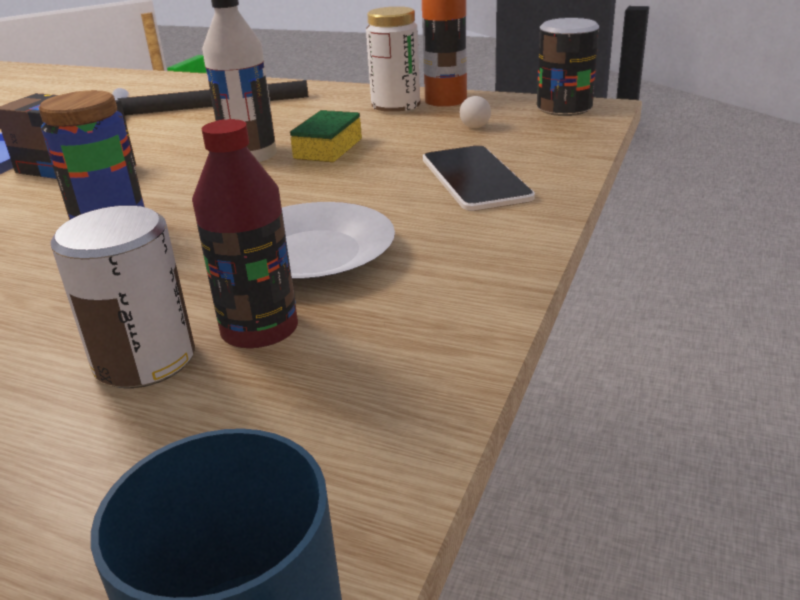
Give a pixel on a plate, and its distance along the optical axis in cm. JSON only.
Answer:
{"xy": [333, 237], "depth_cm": 71.0}

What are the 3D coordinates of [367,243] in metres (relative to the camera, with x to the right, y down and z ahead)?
(-0.030, -0.051, 0.686)

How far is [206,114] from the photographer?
108.0cm

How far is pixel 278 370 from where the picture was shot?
0.540 metres

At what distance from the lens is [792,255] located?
2.309m

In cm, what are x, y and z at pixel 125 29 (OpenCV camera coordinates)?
(-65.9, -64.9, 181.4)

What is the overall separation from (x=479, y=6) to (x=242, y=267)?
16.292 feet

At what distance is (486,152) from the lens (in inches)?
34.22

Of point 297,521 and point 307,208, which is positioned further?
point 307,208

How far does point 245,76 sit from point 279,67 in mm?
3997

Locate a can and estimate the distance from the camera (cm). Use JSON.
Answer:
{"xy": [567, 66], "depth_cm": 95.5}

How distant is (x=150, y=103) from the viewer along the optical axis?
3.550 feet

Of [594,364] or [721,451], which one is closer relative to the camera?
[721,451]

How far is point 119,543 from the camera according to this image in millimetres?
313

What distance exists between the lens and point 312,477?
31.9 cm

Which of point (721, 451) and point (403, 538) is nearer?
point (403, 538)

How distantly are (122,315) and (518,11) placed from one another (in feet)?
9.335

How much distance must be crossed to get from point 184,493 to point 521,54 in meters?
3.015

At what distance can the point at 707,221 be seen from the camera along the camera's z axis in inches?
99.86
